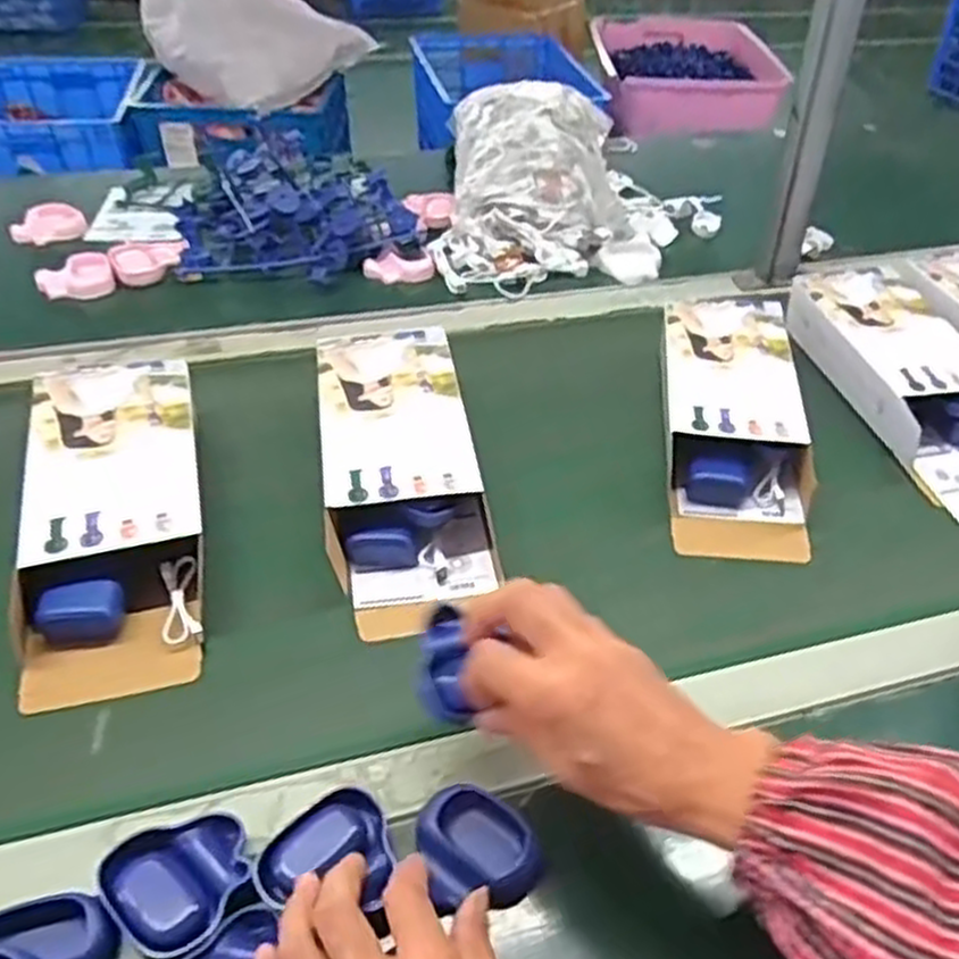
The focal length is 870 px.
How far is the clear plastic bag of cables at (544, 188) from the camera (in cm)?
90.2
